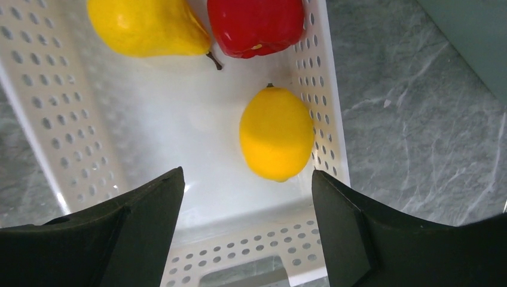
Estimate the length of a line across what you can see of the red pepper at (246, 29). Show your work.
Real span: about 6.6 cm
Edges: (212, 29), (302, 29)
Span in the image = 302 - 212 = 90 px
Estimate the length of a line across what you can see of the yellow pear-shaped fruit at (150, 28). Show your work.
Real span: about 8.1 cm
Edges: (94, 28), (204, 28)
Span in the image = 204 - 94 = 110 px
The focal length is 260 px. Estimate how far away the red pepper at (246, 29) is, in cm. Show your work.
Depth = focal length * real span / span in the image = 260 * 6.6 / 90 = 19.1 cm
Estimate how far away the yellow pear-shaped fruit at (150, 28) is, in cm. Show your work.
Depth = focal length * real span / span in the image = 260 * 8.1 / 110 = 19.1 cm
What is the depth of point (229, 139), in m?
0.268
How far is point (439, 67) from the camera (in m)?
0.282
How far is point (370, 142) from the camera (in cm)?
29.3
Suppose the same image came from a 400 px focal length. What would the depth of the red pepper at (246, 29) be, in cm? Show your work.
Depth = focal length * real span / span in the image = 400 * 6.6 / 90 = 29.3 cm
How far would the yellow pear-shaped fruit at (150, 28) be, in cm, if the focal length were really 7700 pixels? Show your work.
Depth = focal length * real span / span in the image = 7700 * 8.1 / 110 = 567.0 cm
